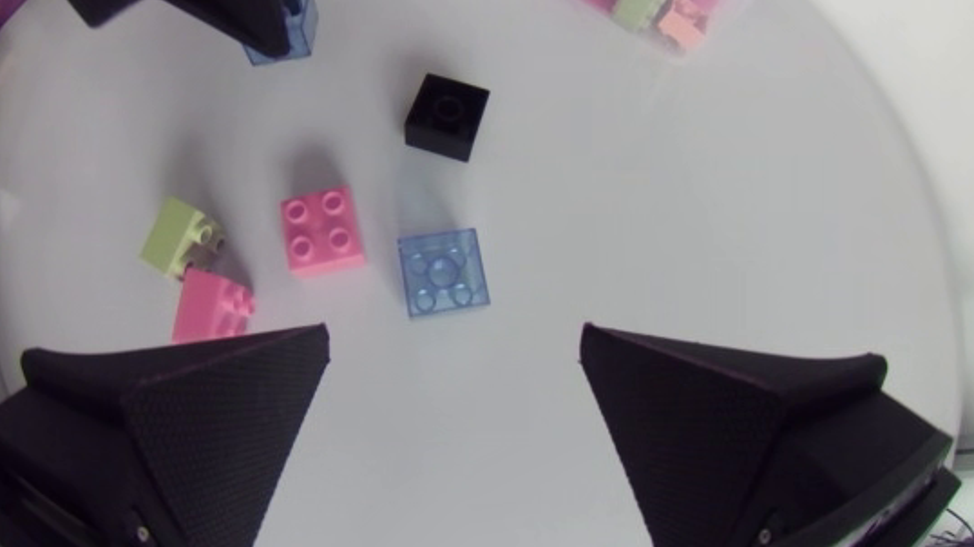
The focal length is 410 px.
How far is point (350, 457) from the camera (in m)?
0.152
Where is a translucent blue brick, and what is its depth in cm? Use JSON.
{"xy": [446, 287], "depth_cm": 16.1}
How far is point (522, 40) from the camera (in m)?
0.228
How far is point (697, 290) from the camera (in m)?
0.190
